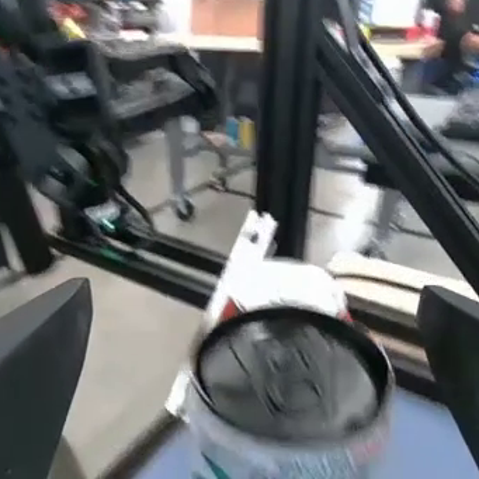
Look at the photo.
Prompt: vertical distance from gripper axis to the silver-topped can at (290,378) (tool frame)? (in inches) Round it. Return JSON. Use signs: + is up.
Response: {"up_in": -1}

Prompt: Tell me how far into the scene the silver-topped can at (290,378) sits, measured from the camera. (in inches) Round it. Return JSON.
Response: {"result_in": 5}

